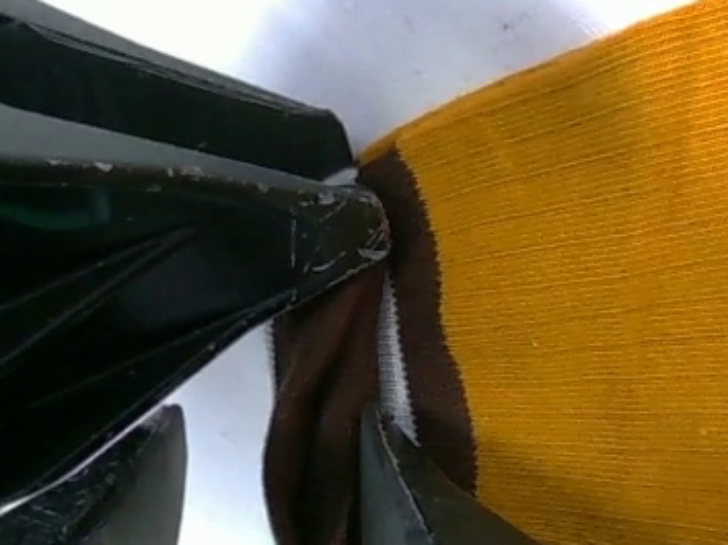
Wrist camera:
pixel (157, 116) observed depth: 5.2 inches
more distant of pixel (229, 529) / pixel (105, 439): pixel (229, 529)
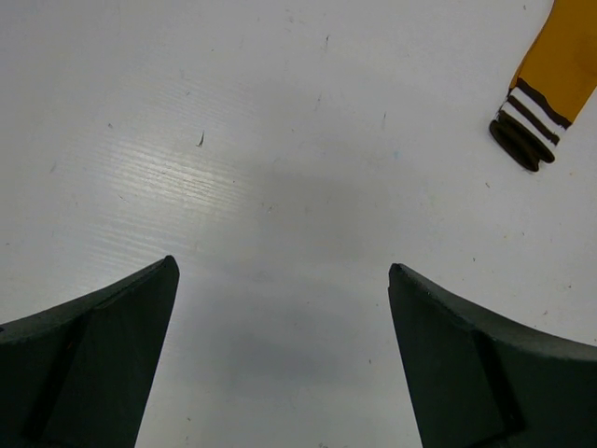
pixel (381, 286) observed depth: 13.1 inches
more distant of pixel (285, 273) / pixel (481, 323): pixel (285, 273)
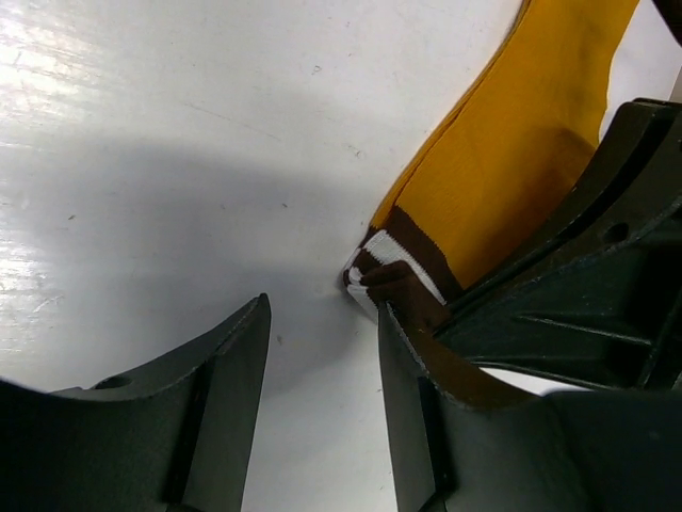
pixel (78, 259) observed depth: 4.7 inches
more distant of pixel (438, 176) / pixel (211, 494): pixel (438, 176)
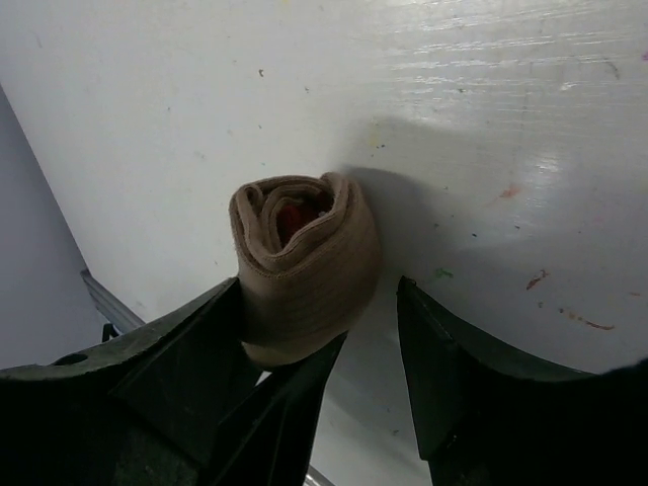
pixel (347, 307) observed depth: 5.0 inches
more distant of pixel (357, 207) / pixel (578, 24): pixel (357, 207)
